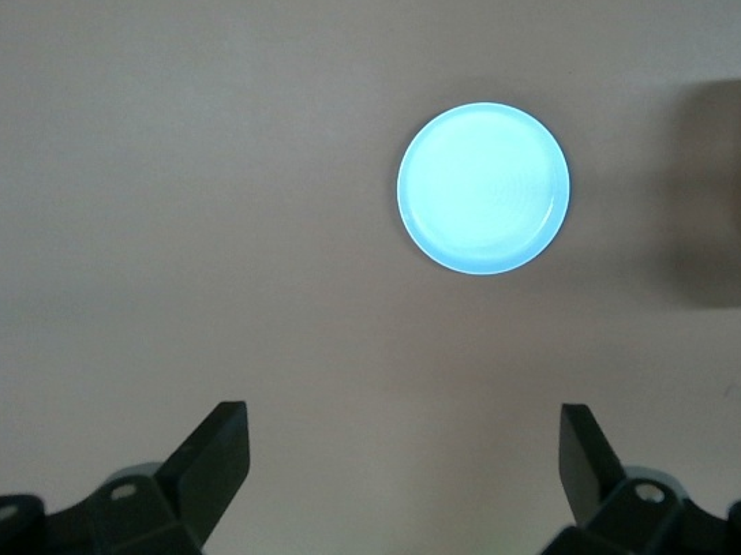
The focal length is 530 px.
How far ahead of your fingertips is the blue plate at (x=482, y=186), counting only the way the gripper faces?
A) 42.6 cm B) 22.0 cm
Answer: A
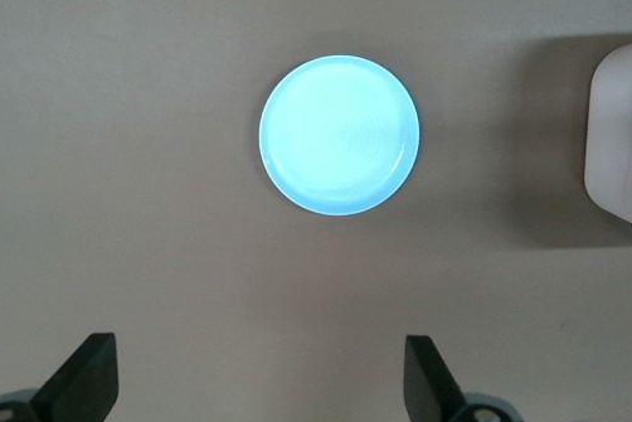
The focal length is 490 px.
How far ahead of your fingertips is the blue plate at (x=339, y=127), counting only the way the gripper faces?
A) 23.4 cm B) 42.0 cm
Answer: B
